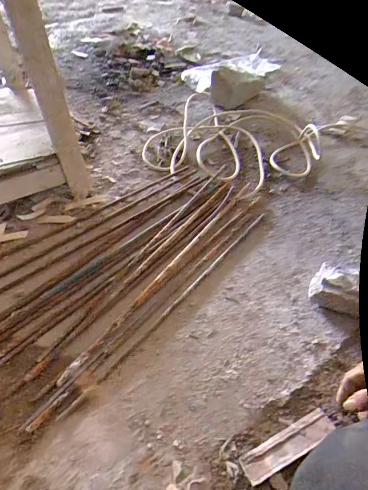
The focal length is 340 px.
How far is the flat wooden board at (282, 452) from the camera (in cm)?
53.2
